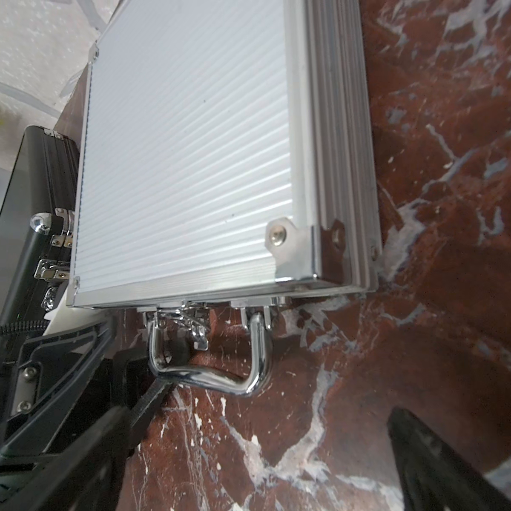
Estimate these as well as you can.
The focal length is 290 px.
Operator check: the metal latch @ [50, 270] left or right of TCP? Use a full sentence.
To bring the tool in line with the metal latch @ [50, 270], nudge it left.

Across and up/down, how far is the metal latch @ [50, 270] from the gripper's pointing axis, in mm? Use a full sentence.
Aligning the claw with the metal latch @ [50, 270] in the gripper frame takes 228 mm to the left and 66 mm down.

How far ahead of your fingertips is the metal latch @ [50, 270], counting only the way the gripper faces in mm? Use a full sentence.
The gripper's remaining advance to be level with the metal latch @ [50, 270] is 213 mm.

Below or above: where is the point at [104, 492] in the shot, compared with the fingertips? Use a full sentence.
The point at [104, 492] appears below the fingertips in the shot.

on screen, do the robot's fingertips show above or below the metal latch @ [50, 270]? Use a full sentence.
In the picture, the robot's fingertips are below the metal latch @ [50, 270].

